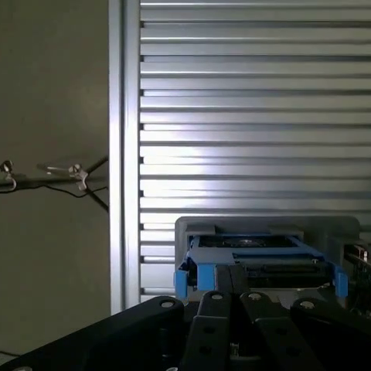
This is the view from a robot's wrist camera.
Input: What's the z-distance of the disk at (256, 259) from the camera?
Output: 23.4 cm.
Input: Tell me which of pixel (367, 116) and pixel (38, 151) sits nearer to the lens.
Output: That would be pixel (367, 116).
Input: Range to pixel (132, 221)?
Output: Roughly 37.2 cm.
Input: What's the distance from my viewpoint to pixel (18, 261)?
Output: It's about 128.8 cm away.
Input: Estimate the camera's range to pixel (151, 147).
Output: Somewhere near 36.8 cm.
